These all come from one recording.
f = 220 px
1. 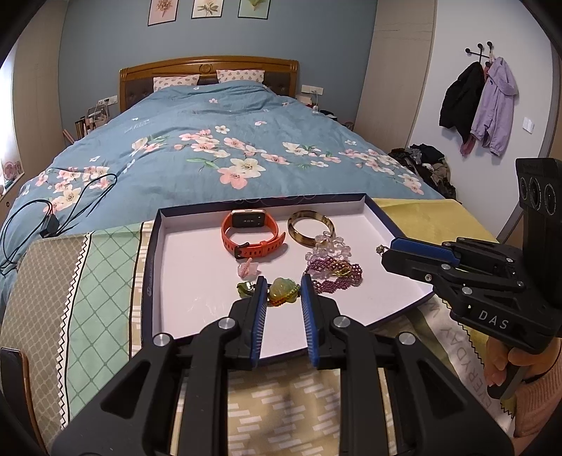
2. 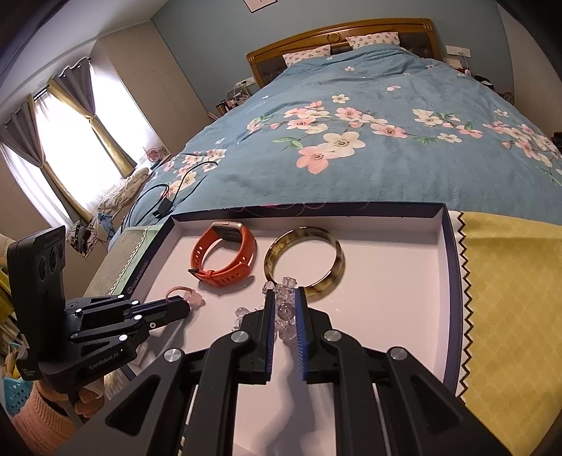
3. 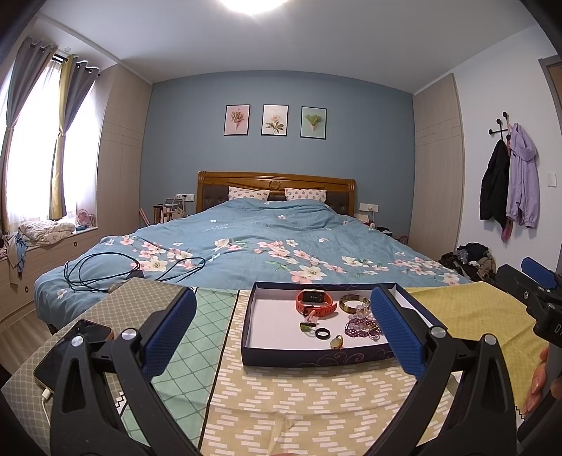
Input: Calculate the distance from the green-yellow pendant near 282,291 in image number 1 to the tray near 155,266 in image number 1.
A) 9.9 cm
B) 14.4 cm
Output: B
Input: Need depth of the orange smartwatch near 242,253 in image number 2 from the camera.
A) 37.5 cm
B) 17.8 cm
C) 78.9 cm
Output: B
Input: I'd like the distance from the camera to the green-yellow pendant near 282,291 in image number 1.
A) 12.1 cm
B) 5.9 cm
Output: A
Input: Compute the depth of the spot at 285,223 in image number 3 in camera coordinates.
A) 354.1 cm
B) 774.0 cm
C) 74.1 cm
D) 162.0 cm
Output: D
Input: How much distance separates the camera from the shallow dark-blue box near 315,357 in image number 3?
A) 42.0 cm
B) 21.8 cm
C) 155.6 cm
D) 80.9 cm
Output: B
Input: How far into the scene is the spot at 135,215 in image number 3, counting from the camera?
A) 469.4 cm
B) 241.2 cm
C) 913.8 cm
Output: B
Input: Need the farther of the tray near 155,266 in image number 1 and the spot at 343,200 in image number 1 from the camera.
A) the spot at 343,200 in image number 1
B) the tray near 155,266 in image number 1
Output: A
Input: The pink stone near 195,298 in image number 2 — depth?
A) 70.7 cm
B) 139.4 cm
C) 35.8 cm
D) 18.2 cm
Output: D
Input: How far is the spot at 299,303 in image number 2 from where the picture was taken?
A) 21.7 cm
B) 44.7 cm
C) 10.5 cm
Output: C
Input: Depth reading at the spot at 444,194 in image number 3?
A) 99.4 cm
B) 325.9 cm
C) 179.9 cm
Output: C
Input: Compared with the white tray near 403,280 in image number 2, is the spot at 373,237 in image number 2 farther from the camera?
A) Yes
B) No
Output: A
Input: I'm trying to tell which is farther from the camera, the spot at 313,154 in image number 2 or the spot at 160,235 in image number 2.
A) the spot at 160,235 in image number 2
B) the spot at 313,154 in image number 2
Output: B
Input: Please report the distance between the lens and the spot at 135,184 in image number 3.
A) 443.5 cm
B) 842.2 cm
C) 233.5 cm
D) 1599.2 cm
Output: C
